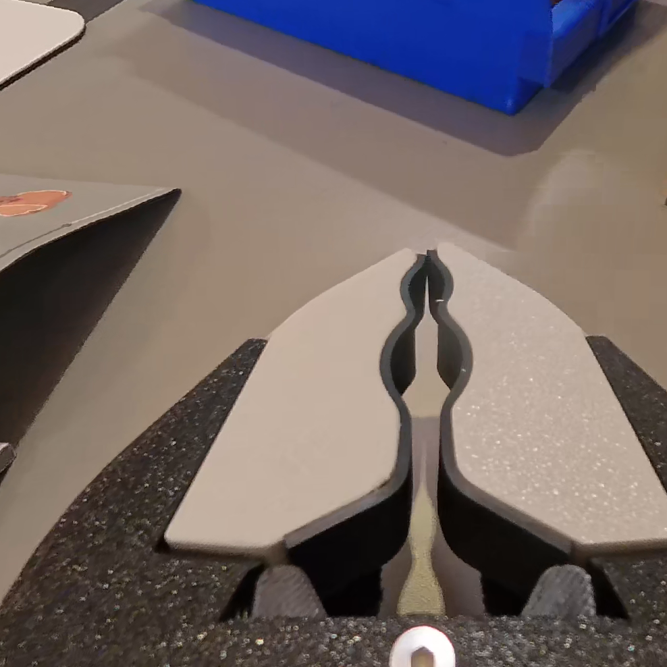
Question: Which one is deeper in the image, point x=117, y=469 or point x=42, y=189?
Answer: point x=42, y=189

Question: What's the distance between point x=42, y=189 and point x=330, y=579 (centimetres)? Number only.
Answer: 24.8

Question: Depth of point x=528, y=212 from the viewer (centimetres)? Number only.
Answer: 23.1

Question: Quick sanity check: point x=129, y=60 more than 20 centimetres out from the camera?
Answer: Yes

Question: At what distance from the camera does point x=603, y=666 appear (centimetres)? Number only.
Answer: 4.8

